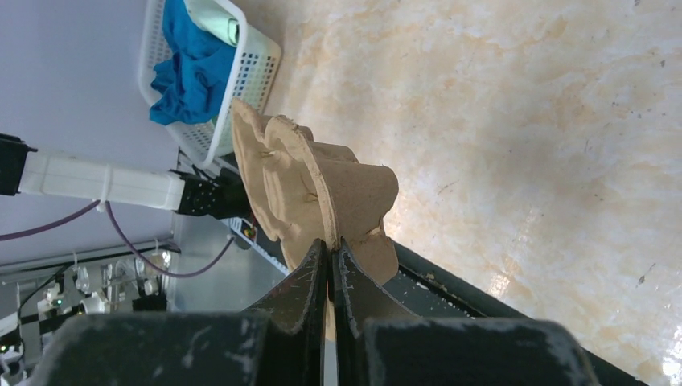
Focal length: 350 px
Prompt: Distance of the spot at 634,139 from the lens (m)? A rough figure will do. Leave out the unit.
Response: 0.30

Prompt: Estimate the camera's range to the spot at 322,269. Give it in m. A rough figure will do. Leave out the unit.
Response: 0.11

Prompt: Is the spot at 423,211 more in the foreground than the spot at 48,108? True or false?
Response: True.

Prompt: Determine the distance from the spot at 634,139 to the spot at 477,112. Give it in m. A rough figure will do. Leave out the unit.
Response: 0.14

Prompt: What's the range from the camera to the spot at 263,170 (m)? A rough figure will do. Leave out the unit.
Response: 0.18

